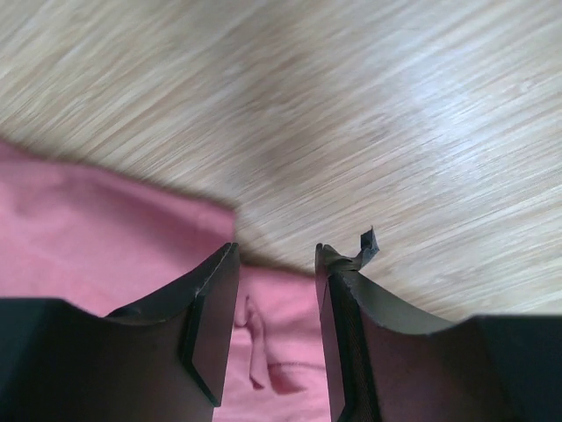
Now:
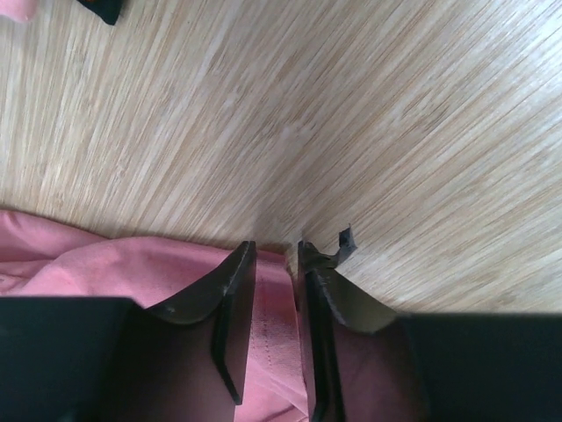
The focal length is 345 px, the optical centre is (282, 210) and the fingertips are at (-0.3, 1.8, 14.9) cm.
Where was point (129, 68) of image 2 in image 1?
[141, 6]
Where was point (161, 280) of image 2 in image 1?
[109, 213]
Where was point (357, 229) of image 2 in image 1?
[302, 201]
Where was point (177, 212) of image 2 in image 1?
[141, 151]
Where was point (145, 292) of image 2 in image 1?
[89, 221]
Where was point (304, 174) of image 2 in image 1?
[272, 149]
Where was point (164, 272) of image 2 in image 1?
[113, 205]
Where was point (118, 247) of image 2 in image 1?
[62, 171]
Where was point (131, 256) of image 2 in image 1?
[76, 182]
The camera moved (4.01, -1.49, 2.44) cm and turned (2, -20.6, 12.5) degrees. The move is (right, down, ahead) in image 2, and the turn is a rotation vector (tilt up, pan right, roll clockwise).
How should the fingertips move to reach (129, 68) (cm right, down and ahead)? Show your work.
In image 1: (141, 6)
Lens distortion: small
Without the rotation = (141, 6) rotated by (-2, 20.6, -12.5) degrees = (238, 58)
Parallax in x = 238 - 129 = 109 px
Pixels from centre = 238 - 282 = -44 px
Depth = (focal length * move right - pixels from centre * move ahead) / parallax = (345 * 4.01 - (-44) * 2.44) / 109 = (1383.45 - (-107.36)) / 109 = 1490.81 / 109 = 13.7 cm
Right of the camera = (x - centre x) * depth / focal length = (129 - 282) * 13.7 / 345 = -6.1 cm
Down from the camera = (y - centre y) * depth / focal length = (68 - 210) * 13.7 / 345 = -5.6 cm
From the fingertips = (right, down, depth) - fingertips = (-6.1, -5.6, 13.7) - (-0.3, 1.8, 14.9) = (-5.8, -7.4, -1.2) cm
Between the fingers? no
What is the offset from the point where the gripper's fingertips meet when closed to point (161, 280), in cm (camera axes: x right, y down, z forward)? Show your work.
In image 1: (109, 213)
Lens distortion: small
Without the rotation = (109, 213) rotated by (-2, 20.6, -12.5) degrees = (250, 245)
Parallax in x = 250 - 161 = 89 px
Pixels from centre = 250 - 282 = -32 px
Depth = (focal length * move right - pixels from centre * move ahead) / parallax = (345 * 4.01 - (-32) * 2.44) / 89 = (1383.45 - (-78.08)) / 89 = 1461.53 / 89 = 16.4 cm
Right of the camera = (x - centre x) * depth / focal length = (161 - 282) * 16.4 / 345 = -5.8 cm
Down from the camera = (y - centre y) * depth / focal length = (280 - 210) * 16.4 / 345 = 3.3 cm
From the fingertips = (right, down, depth) - fingertips = (-5.8, 3.3, 16.4) - (-0.3, 1.8, 14.9) = (-5.5, 1.5, 1.5) cm
Between the fingers? no
